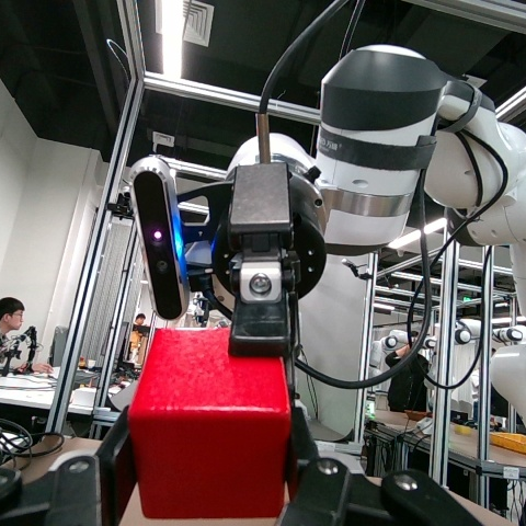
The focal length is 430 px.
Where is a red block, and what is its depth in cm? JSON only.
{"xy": [208, 410], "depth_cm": 12.1}
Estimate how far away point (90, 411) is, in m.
1.706
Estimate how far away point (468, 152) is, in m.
0.476
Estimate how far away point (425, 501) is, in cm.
9.9
